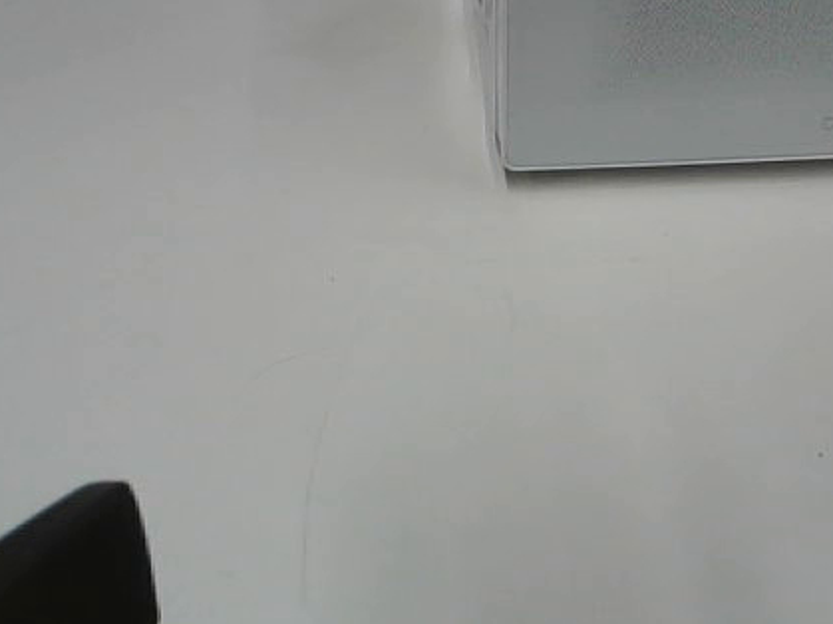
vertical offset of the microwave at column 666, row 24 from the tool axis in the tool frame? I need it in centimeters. Approximately 3.7 cm up.
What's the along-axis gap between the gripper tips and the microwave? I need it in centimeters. Something like 39.8 cm.
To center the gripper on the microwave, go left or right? The answer is right.
